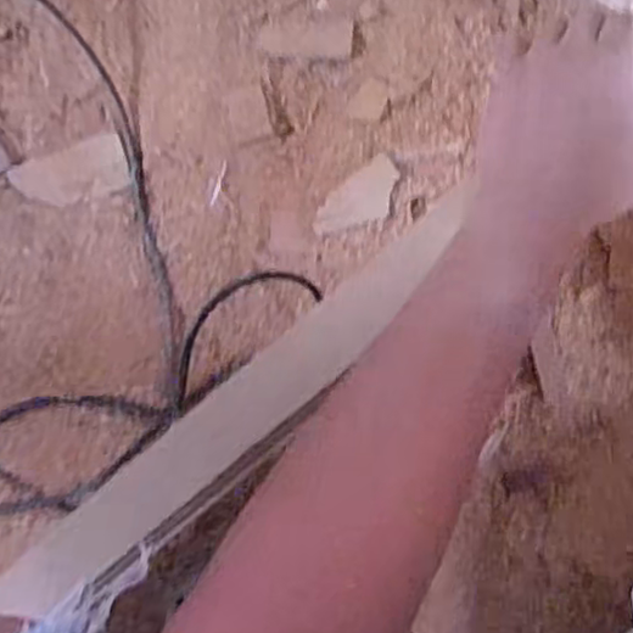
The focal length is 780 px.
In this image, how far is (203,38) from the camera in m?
0.666

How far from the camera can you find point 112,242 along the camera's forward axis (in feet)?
2.427

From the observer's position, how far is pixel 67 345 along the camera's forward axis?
0.764 metres

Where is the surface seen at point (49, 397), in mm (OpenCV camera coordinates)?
(-228, 61, 774)

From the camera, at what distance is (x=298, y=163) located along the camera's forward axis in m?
0.651

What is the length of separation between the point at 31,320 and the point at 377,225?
13.14 inches

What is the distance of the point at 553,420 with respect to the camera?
2.068 feet

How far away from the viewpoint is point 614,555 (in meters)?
0.630

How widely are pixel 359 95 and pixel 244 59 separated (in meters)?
0.106

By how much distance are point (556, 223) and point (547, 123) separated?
0.184 ft

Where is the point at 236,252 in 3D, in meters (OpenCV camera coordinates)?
(-0.064, -0.058, 0.685)

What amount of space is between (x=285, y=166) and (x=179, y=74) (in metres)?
0.127

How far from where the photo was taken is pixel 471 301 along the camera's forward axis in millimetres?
375

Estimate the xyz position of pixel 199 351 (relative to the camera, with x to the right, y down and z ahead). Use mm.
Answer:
(-94, 23, 715)

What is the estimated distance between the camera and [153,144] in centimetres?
70.2

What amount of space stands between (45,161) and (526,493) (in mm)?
512

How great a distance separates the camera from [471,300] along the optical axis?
37.5cm
